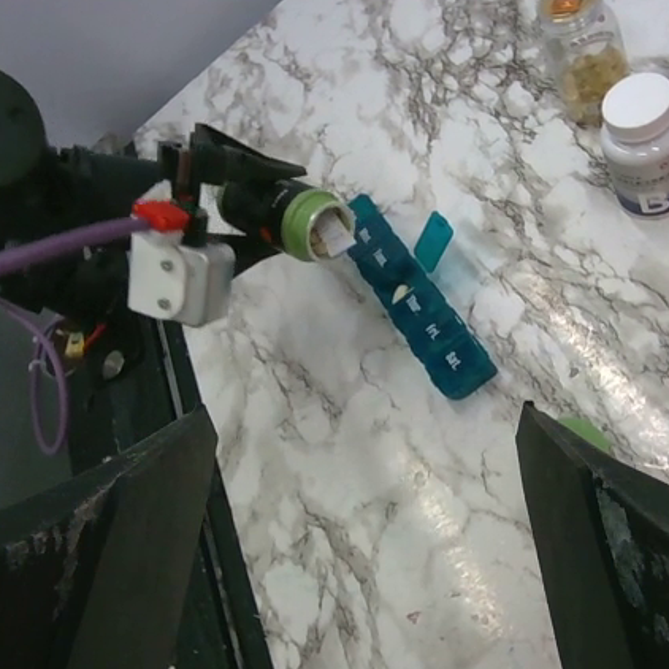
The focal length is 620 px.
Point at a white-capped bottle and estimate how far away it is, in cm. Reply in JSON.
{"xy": [647, 145], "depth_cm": 35.3}
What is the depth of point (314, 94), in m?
0.640
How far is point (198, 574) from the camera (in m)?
0.478
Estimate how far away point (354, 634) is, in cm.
39.9
